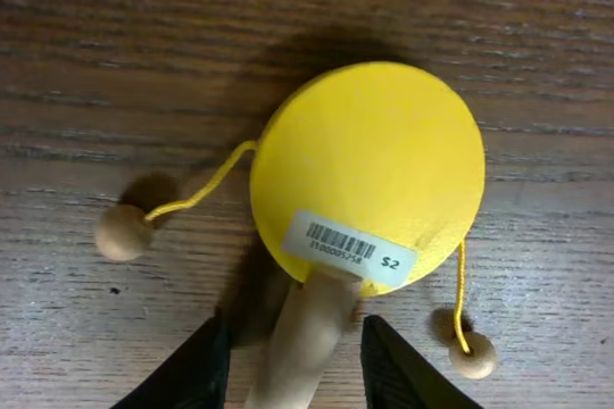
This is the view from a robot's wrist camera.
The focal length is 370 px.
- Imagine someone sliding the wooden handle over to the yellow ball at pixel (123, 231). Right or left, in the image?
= left
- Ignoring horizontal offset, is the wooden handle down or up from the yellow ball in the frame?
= down
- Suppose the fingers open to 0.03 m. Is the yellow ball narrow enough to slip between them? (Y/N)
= Y
